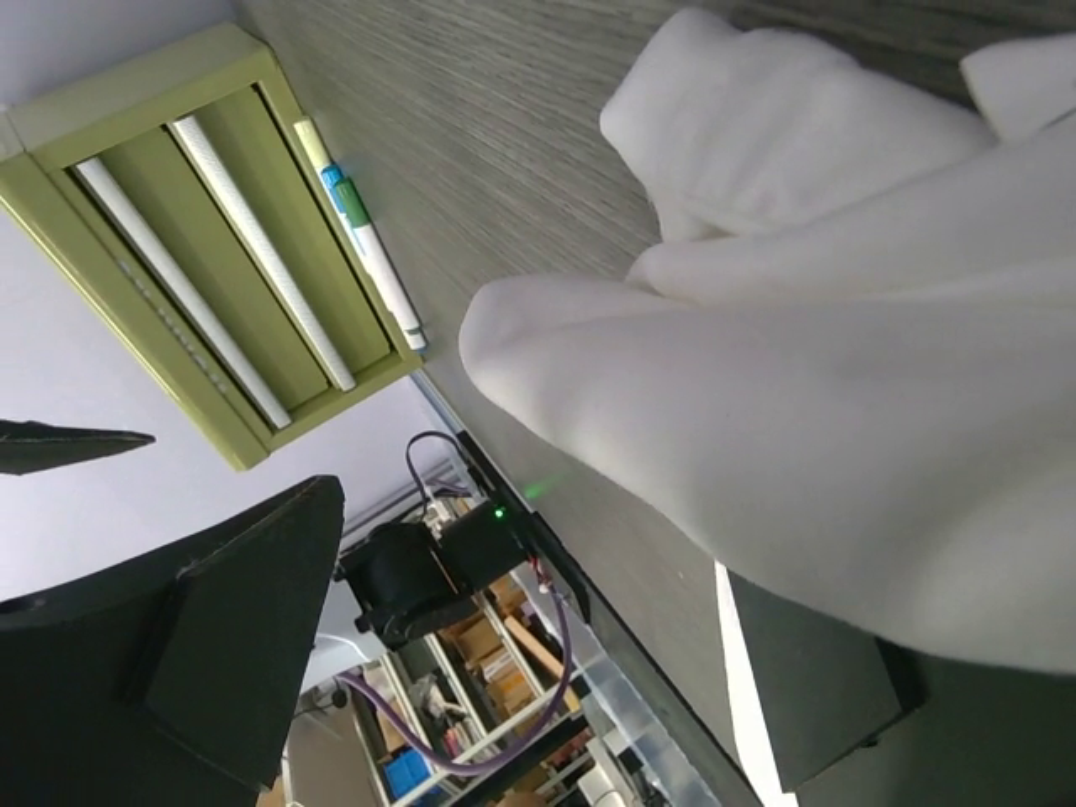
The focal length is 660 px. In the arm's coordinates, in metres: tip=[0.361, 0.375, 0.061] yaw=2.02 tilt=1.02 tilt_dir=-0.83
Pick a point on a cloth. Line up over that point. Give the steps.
Cloth: pixel (760, 130)
Going straight down, the gripper lands at: (683, 388)
Error right in the image ≈ 0.001 m
Error up in the image ≈ 0.084 m
Image right, in the arm's axes = (cos(yaw), sin(yaw)) = (cos(2.02), sin(2.02)) = (-0.434, 0.901)
Image up, in the arm's axes = (-sin(yaw), cos(yaw)) = (-0.901, -0.434)
Move = error right × image right + error up × image up = 0.001 × (-0.434, 0.901) + 0.084 × (-0.901, -0.434) = (-0.076, -0.036) m
Goal = tip + move = (0.361, 0.375) + (-0.076, -0.036) = (0.285, 0.339) m
Distance to move = √((-0.076)² + (-0.036)²) = 0.084 m
Lined up before the move (within 0.02 m)? 0.084 ≥ 0.02, so no
